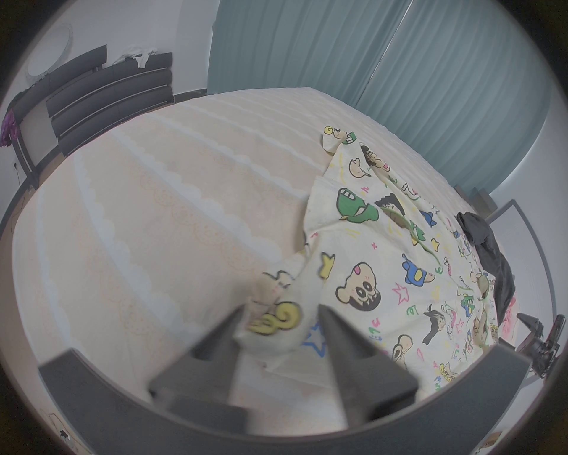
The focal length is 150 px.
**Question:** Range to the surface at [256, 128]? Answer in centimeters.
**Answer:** 22.7 centimeters

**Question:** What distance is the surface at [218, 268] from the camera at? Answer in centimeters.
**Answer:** 9.5 centimeters

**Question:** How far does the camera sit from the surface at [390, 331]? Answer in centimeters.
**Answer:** 9.2 centimeters

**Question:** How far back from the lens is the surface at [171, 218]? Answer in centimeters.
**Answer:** 10.4 centimeters

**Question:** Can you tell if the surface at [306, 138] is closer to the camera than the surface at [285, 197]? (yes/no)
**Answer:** no

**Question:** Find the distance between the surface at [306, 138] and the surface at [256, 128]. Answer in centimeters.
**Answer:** 9.1 centimeters

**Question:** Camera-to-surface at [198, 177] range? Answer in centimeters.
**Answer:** 13.5 centimeters

